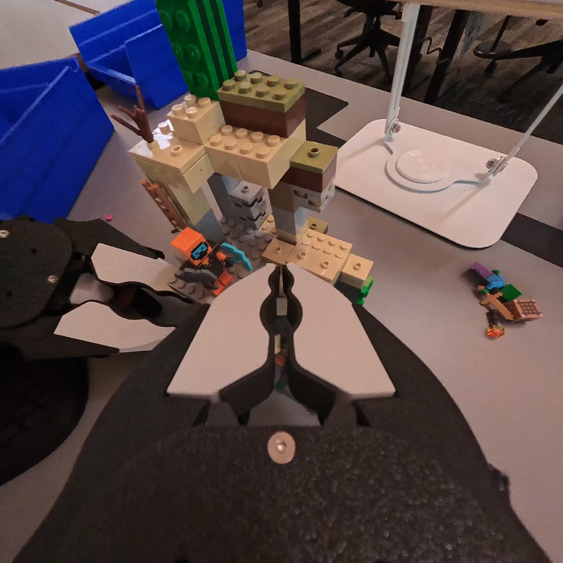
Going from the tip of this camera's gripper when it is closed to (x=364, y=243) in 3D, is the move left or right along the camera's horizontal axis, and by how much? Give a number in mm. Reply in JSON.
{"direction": "right", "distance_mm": 94}

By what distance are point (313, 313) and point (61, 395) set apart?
0.834ft

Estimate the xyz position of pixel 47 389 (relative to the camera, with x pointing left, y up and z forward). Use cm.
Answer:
(20.9, -9.6, 21.0)

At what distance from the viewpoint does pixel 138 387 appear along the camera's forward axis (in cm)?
6.5

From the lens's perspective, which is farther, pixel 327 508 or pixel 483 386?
pixel 483 386

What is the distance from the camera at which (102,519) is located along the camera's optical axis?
0.04 metres

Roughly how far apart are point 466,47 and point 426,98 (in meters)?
0.49

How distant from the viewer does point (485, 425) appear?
0.18 meters

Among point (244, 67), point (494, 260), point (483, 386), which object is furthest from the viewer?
point (244, 67)

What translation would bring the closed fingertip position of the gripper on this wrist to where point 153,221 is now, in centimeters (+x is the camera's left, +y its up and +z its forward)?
(17.6, 7.3, 18.0)

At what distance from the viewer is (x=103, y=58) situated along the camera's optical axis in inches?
19.88

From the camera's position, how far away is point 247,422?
0.20 m

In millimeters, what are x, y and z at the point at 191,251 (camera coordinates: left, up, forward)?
(43, 14, 113)

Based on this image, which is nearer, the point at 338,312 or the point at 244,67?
the point at 338,312

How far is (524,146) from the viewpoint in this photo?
0.31 metres

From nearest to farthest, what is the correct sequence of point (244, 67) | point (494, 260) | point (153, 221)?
point (494, 260) < point (153, 221) < point (244, 67)

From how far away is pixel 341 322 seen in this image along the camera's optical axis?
0.09m

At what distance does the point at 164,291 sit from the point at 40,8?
1.28 m

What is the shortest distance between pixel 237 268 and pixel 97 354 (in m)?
0.11

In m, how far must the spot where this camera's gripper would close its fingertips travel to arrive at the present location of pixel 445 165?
0.29

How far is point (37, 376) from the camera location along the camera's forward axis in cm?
21.7

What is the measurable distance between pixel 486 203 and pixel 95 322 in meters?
0.40

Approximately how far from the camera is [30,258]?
0.516 ft

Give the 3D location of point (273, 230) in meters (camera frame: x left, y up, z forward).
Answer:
(0.006, 0.036, 0.166)

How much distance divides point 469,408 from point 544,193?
0.887ft

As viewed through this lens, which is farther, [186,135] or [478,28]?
[478,28]

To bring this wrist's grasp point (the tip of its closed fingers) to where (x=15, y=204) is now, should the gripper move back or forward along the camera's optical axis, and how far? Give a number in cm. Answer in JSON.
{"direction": "forward", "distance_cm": 13.3}
